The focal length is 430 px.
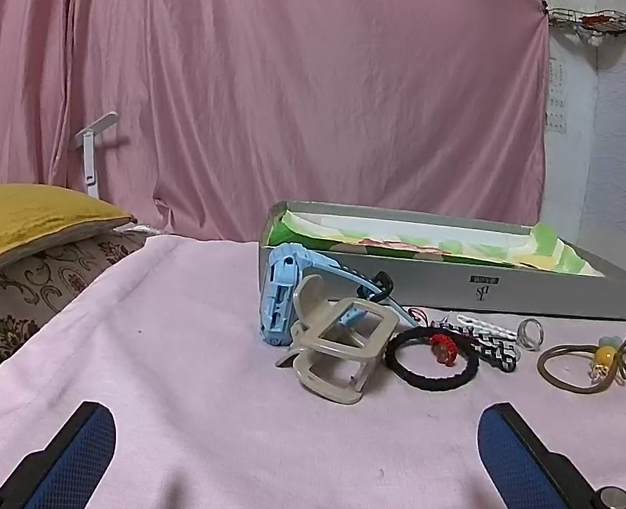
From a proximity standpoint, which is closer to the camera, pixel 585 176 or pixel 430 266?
pixel 430 266

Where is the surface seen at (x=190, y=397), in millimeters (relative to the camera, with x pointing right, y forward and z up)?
(-57, 188, -66)

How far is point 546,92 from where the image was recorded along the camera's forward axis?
1.255m

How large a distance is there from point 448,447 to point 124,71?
1485mm

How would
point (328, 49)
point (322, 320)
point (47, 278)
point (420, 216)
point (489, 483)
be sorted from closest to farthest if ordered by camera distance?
point (489, 483) → point (322, 320) → point (420, 216) → point (47, 278) → point (328, 49)

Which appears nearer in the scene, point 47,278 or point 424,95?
point 47,278

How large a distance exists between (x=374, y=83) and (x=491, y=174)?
1.573 ft

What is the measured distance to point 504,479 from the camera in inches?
3.61

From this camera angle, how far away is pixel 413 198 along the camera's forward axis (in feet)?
4.496

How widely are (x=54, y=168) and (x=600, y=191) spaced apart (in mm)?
1897

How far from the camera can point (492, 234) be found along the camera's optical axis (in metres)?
0.541

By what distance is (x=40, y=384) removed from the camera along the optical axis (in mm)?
175

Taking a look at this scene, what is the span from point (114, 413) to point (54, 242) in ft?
1.902

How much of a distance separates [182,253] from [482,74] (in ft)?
4.033

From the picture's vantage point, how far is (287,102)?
1312mm

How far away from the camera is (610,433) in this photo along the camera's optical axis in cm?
17.0

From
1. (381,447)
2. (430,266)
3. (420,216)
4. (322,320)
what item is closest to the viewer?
(381,447)

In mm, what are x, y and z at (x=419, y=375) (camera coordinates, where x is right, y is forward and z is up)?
(57, 217, -63)

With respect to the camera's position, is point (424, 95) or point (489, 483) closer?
point (489, 483)

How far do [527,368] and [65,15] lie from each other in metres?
1.605

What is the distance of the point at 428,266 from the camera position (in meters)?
0.296

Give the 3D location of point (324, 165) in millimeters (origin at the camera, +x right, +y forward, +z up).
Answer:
(37, 1362, 284)

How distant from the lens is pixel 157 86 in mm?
1275
